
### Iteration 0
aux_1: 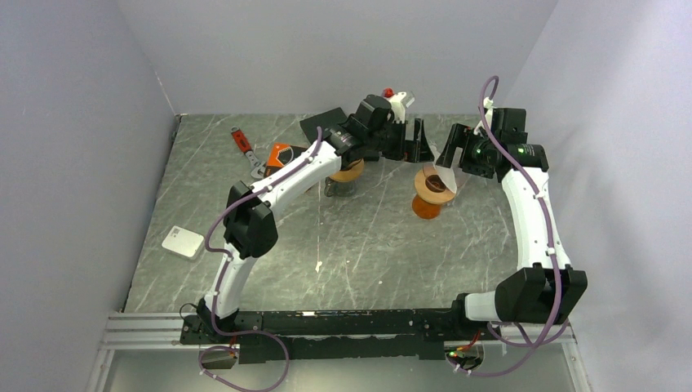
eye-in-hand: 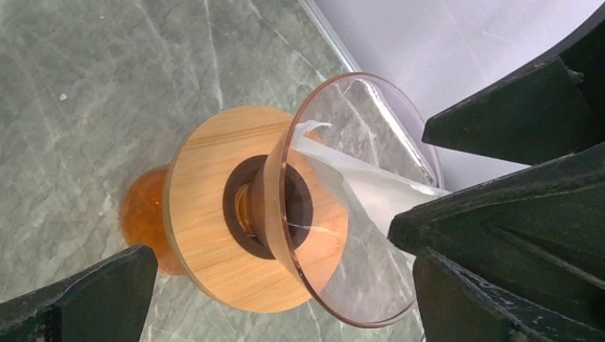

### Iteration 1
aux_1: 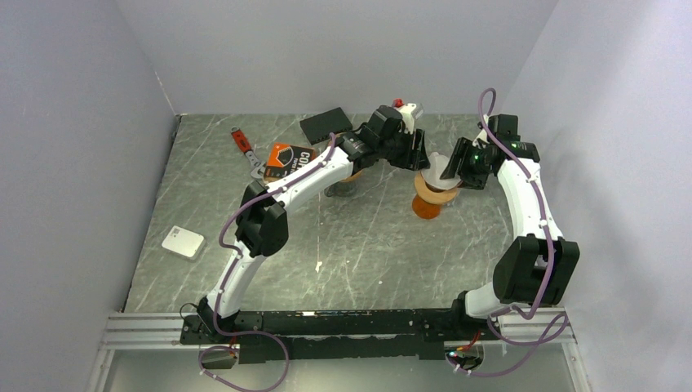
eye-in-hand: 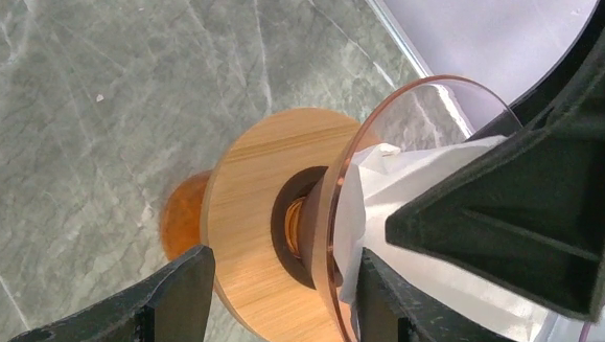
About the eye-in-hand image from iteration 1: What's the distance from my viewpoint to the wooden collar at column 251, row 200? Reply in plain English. Depth: 20.2 cm.
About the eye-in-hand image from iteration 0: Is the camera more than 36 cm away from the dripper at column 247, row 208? no
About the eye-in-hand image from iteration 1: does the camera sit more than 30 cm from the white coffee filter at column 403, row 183 no
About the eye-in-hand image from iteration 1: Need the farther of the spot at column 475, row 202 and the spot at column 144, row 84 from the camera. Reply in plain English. The spot at column 144, row 84 is deeper.
